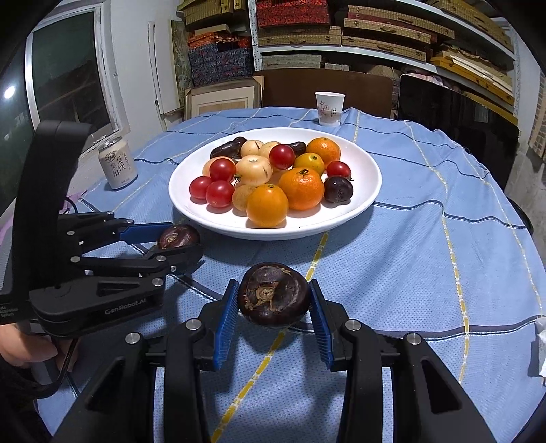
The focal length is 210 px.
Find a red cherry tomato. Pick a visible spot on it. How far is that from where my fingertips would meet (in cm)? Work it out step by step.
Where the fingertips would meet: pixel (276, 290), depth ≈ 12.9 cm
Red cherry tomato: pixel (220, 191), depth ≈ 20.9 cm
Ahead = object depth − fingertip depth = 20.9 − 12.9 = 8.0 cm
Right of the fingertips ≈ -5.6 cm
Down from the fingertips ≈ -7.9 cm
Distance = √(ahead² + right² + down²) = √(8.0² + (-5.6)² + (-7.9)²) = 12.6 cm
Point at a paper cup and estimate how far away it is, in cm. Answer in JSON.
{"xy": [328, 102], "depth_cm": 40.9}
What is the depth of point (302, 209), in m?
0.202
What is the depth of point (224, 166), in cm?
22.1
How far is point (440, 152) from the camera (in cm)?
34.8
